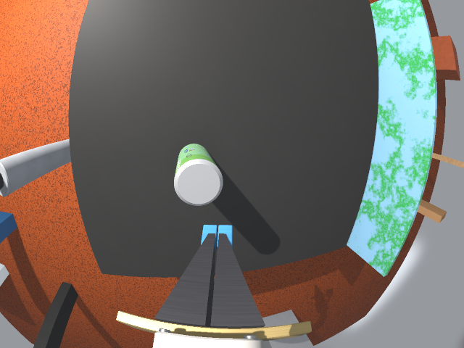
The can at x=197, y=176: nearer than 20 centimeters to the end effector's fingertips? yes
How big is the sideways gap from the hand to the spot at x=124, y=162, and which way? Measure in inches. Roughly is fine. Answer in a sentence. To line the gripper up with the spot at x=124, y=162, it needs to move 7 inches to the left.
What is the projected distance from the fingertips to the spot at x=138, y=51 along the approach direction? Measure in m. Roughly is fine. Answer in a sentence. Looking down the gripper's axis, the fingertips are behind the spot at x=138, y=51 by 0.24 meters.
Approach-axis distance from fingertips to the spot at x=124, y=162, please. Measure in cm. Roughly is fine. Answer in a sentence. Projected onto the approach axis, the distance from the fingertips to the spot at x=124, y=162 comes to 17 centimeters.
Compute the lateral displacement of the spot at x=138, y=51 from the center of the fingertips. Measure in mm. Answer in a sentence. With respect to the gripper tips, the lateral displacement of the spot at x=138, y=51 is 150 millimeters to the left.
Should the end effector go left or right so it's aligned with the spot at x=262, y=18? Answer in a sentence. With respect to the fingers, the spot at x=262, y=18 is located on the right.
